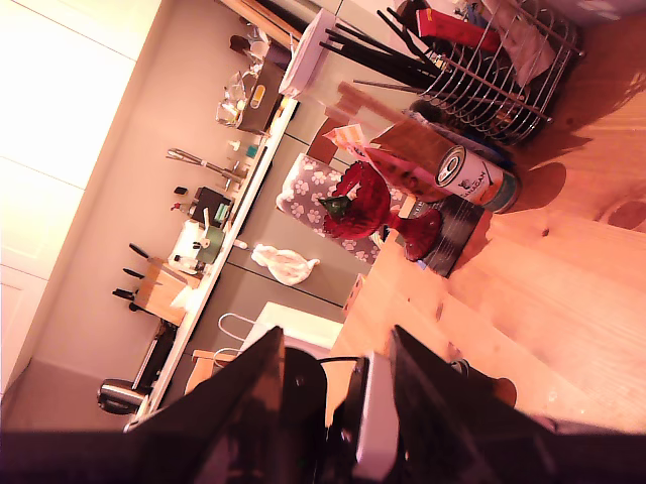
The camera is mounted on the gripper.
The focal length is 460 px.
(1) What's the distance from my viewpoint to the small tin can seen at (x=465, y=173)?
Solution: about 53.6 cm
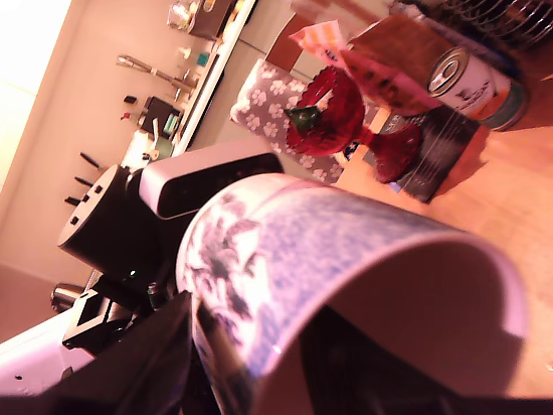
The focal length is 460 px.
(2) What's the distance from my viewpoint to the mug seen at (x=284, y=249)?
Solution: about 10.5 cm
